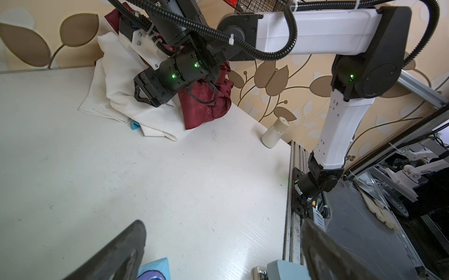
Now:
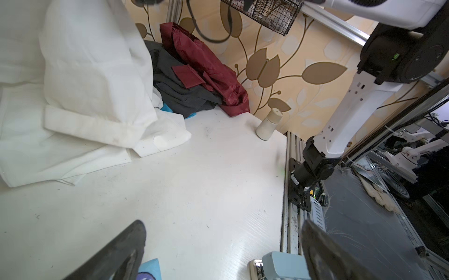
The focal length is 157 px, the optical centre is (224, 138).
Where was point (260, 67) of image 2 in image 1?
[269, 76]
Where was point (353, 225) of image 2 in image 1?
[354, 239]
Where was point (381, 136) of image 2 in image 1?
[384, 152]
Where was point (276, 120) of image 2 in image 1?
[282, 129]
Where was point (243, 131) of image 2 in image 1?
[248, 137]
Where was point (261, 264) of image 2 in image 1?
[265, 271]
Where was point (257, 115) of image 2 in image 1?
[262, 122]
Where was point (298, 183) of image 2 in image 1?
[301, 193]
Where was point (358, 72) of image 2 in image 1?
moved
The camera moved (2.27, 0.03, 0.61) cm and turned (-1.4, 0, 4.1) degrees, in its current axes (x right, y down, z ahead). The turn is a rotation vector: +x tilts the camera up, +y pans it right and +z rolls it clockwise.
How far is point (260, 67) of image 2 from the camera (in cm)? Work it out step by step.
Match in image 1: (269, 76)
Lens distortion: small
Without the rotation = (269, 76) rotated by (1.4, 0, -4.1) degrees = (265, 68)
Parallax in x = 265 - 260 = 5 px, too small to triangulate
Depth ≈ 70.7 cm
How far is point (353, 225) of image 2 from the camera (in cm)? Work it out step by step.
Match in image 1: (354, 239)
Lens distortion: small, but non-square pixels can throw off triangulation
Depth ≈ 49.4 cm
